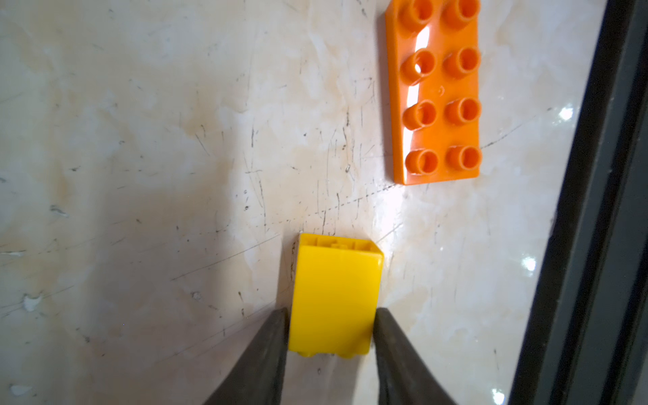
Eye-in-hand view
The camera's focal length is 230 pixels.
The yellow brick at column 335, row 294 — depth? Answer in m. A rough figure will do.
0.08 m

I need to know if the surface at column 496, row 117 is closer than 0.06 m to the camera.
No

Please determine how far apart the yellow brick at column 335, row 294 and the surface at column 440, row 231 are. Answer in m. A rough figure will do.
0.05 m

Where along the depth axis is the surface at column 189, row 307, counting from the camera? Answer in m. A rough figure will do.
0.09 m

